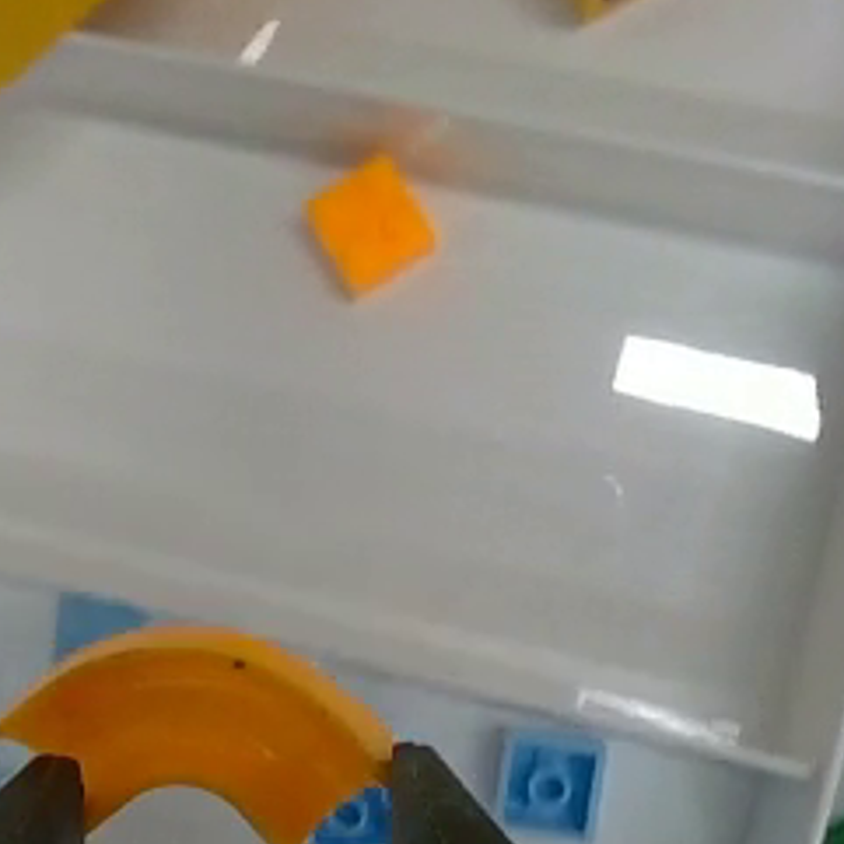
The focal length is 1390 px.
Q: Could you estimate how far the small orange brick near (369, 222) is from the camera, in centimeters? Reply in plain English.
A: The estimated depth of the small orange brick near (369, 222) from the camera is 22.0 cm.
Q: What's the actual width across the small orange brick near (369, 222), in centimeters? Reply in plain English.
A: The small orange brick near (369, 222) has a width of 1.6 cm.
